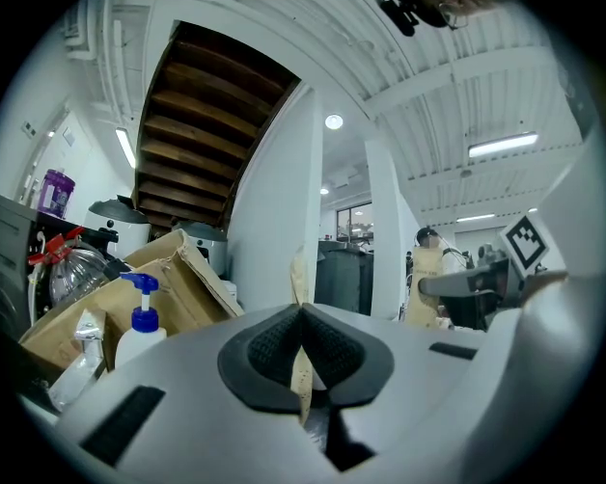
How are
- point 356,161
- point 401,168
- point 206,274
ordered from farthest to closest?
point 356,161, point 401,168, point 206,274

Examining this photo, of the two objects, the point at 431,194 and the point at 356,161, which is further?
the point at 356,161

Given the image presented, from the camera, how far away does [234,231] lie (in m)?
1.805

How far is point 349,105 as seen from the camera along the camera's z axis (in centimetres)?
104.4

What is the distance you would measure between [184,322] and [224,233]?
1228 millimetres

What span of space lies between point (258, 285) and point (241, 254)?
0.531 meters

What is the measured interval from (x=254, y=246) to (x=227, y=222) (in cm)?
124.9

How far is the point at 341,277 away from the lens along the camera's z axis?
0.928 m

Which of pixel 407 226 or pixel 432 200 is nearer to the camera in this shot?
pixel 432 200

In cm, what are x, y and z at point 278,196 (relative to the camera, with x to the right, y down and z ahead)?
(-17.5, -32.7, 99.8)

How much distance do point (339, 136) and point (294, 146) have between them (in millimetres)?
3503

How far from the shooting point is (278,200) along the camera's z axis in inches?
38.80

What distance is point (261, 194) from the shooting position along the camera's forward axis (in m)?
1.278

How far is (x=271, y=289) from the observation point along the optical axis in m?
0.843

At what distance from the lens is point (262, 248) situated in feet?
3.377

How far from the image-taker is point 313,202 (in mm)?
751

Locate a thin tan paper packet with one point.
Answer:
[299, 282]

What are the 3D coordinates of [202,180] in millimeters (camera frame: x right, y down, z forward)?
(-1213, -732, 1454)
